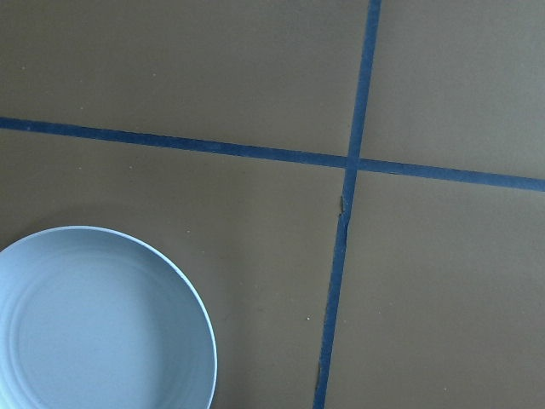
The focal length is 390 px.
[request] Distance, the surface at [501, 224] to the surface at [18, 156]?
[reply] 43.0 cm
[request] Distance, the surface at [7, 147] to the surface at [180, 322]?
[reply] 22.0 cm
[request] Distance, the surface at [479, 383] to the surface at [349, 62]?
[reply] 30.5 cm
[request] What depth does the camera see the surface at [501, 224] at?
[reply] 34.0 cm
